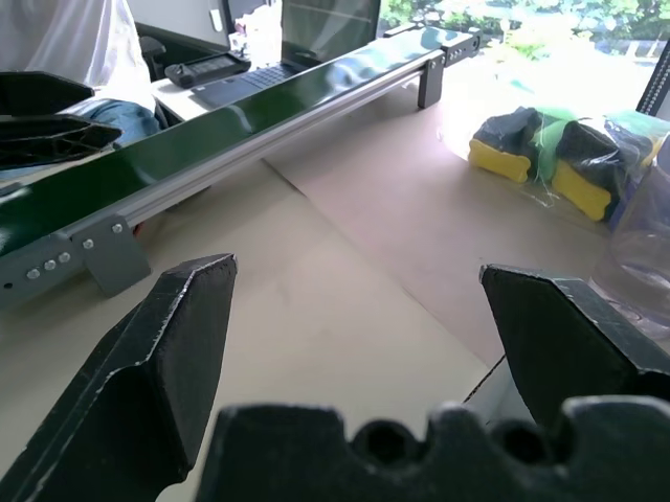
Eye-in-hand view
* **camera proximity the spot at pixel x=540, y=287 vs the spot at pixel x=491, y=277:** the spot at pixel x=540, y=287
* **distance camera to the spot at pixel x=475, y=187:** 424 millimetres
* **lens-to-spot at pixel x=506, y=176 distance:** 428 millimetres
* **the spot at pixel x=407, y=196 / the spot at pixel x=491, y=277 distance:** 329 millimetres
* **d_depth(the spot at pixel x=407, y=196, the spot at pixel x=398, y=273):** 85 millimetres
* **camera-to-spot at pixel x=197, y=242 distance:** 373 millimetres
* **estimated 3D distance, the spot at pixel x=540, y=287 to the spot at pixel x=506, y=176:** 388 millimetres
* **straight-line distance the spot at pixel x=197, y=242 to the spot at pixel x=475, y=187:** 278 millimetres
